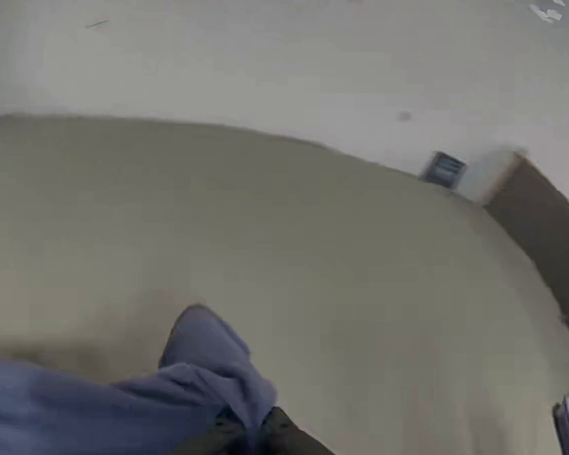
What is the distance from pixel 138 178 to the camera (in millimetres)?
481

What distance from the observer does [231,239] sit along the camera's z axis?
429 millimetres

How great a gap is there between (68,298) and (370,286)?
43.9cm

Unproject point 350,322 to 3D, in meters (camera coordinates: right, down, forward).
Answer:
(0.095, 0.130, 0.383)

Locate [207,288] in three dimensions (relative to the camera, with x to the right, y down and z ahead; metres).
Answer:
(-0.096, 0.075, 0.347)

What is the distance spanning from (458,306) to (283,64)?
75.1 cm

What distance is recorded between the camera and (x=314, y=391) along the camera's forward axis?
0.29 metres

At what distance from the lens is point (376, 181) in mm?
830

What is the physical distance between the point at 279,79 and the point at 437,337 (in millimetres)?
757

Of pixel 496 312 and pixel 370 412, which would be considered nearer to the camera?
pixel 370 412

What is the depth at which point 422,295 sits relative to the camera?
1.614 ft

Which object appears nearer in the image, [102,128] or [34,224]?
[34,224]

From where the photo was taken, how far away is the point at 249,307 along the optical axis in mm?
346

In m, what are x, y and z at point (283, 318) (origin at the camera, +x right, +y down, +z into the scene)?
(0.000, 0.114, 0.350)

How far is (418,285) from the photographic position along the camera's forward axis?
20.06 inches

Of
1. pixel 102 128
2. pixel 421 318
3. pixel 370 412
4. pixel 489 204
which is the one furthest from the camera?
pixel 489 204

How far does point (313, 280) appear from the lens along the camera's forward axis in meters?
0.42

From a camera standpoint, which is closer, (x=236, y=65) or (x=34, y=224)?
(x=34, y=224)

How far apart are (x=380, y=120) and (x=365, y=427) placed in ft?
2.98

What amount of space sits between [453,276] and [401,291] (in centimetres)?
21.2

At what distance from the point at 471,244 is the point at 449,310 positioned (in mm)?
381

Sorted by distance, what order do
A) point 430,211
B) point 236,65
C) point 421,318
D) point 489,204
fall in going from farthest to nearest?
point 489,204, point 430,211, point 236,65, point 421,318

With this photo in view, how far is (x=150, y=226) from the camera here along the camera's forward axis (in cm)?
39.7
